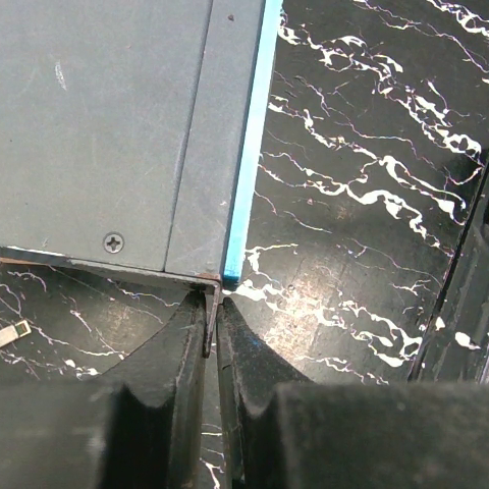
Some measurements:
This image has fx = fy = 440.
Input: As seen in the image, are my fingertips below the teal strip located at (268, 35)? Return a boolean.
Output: True.
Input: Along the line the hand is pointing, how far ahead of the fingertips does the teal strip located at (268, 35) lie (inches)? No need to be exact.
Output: Close to 2 in.
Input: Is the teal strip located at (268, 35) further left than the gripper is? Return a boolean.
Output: False
